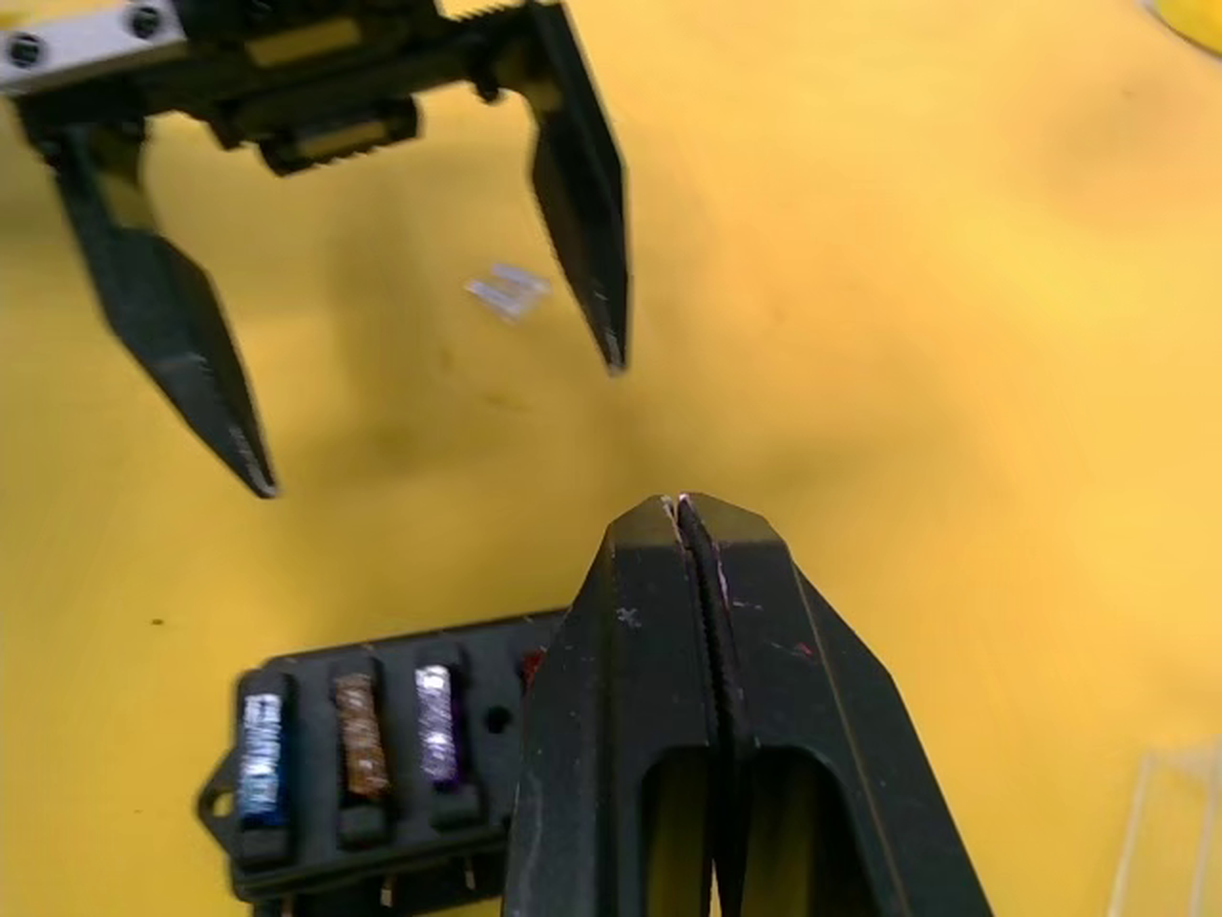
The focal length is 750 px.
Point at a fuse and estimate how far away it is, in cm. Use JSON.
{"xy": [367, 782], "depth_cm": 12.2}
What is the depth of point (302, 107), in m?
0.158
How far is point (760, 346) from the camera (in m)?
0.221
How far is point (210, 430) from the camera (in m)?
0.140
